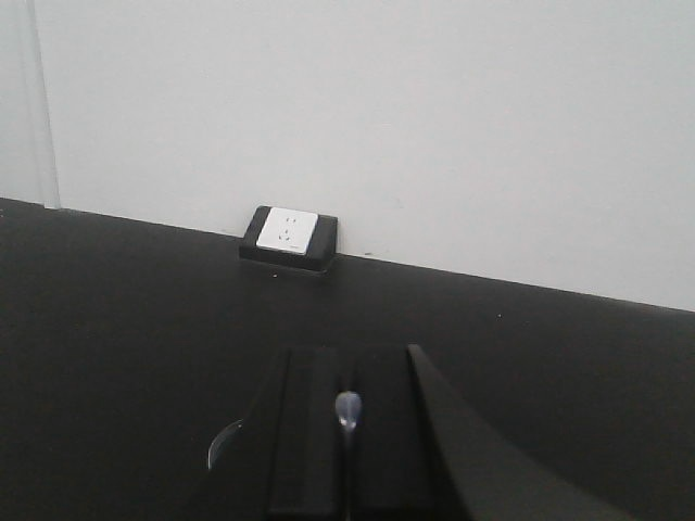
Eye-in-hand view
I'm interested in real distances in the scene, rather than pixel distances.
How far is the spot at (x=151, y=472) to the spot at (x=690, y=373)? Use a full sentence.

The distance separating the spot at (x=151, y=472) and the spot at (x=690, y=373) is roughly 61.9 centimeters.

Q: distance between the spot at (x=402, y=327) and the spot at (x=414, y=464)? Use a full sentence.

A straight line from the spot at (x=402, y=327) to the spot at (x=414, y=464) would be 63.5 centimeters long.

What is the distance between the camera and the spot at (x=402, y=327)? Use a full sentence.

Seen from the camera, the spot at (x=402, y=327) lies at a depth of 71.0 centimeters.

Find the depth of the spot at (x=575, y=276). Use a full sentence.

The distance from the camera to the spot at (x=575, y=276) is 85.0 centimeters.

Is the distance from the camera to the spot at (x=151, y=472) greater than the distance to the spot at (x=690, y=373)?

no

The spot at (x=526, y=139) — depth? Use a full sentence.

The image puts the spot at (x=526, y=139) at a depth of 79.6 centimeters.

